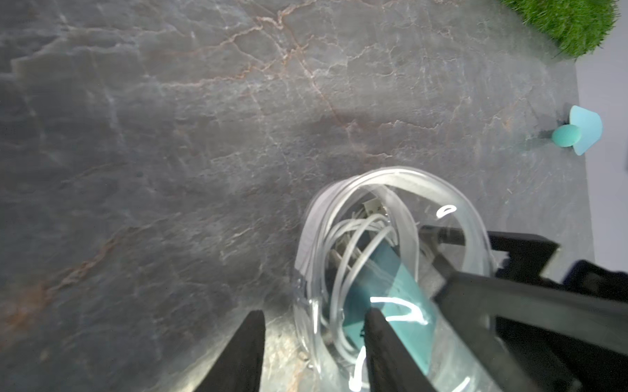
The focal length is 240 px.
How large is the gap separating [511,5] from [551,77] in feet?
0.479

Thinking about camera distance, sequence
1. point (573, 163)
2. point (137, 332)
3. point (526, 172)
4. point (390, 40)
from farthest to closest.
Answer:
point (573, 163)
point (526, 172)
point (390, 40)
point (137, 332)

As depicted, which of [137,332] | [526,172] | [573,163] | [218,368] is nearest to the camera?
[218,368]

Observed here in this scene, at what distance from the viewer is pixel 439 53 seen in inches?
7.97

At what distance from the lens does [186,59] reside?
102mm

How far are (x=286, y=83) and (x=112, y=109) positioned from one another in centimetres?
7.8

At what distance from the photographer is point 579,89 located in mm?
433

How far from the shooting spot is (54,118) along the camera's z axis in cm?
8.1

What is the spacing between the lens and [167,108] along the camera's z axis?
9.8cm

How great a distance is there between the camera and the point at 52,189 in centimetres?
8.0

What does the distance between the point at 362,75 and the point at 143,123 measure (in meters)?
0.127

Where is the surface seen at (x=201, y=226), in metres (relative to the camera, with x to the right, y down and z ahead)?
(-0.050, 0.012, 0.104)

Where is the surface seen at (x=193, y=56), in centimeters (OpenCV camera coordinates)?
(-5.4, -5.8, 10.4)

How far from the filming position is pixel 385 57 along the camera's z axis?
0.167 m

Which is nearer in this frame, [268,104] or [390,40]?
[268,104]

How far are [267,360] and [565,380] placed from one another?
4.85 inches

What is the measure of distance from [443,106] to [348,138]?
0.110 meters

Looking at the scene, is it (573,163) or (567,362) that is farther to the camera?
(573,163)

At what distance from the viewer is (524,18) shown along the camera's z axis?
295 mm

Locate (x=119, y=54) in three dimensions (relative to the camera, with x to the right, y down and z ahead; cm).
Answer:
(-7.6, -5.2, 9.0)

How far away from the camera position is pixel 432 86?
7.67 inches

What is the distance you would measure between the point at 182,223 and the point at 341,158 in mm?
91

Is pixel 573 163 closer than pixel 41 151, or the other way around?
pixel 41 151
